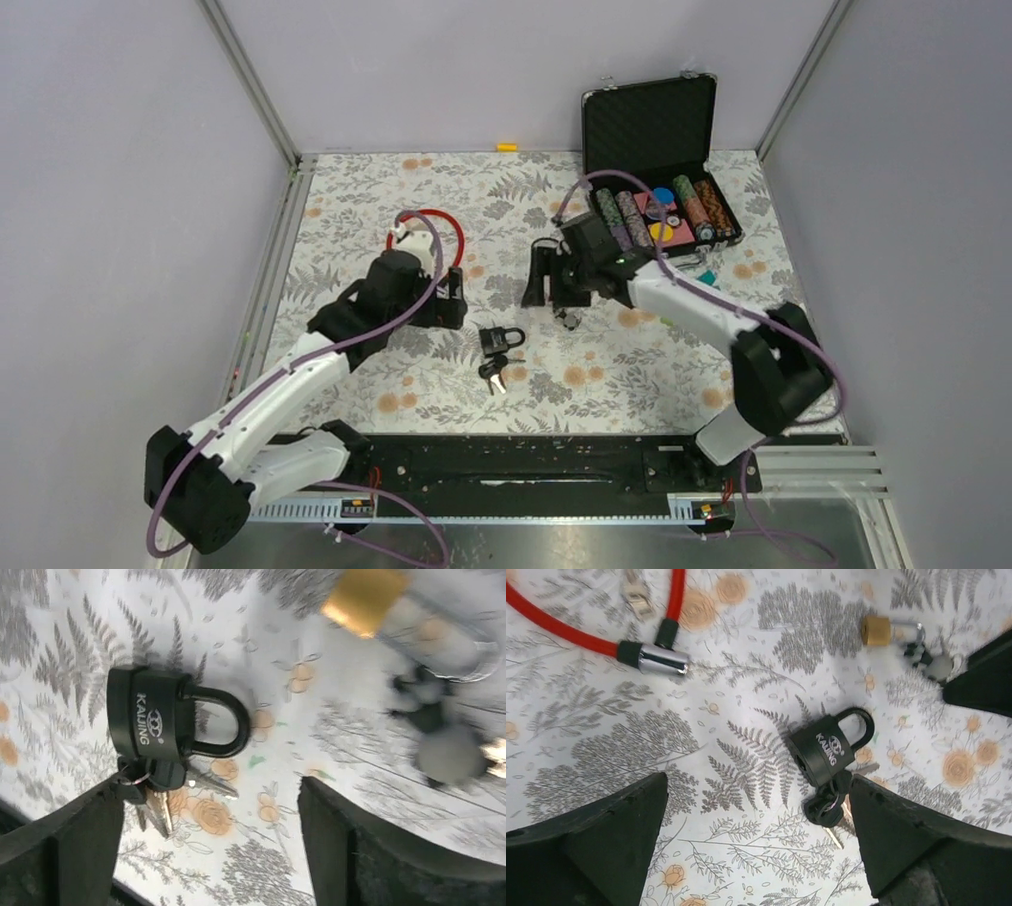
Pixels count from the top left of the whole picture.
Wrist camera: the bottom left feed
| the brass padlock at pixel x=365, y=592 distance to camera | 0.175 m. |
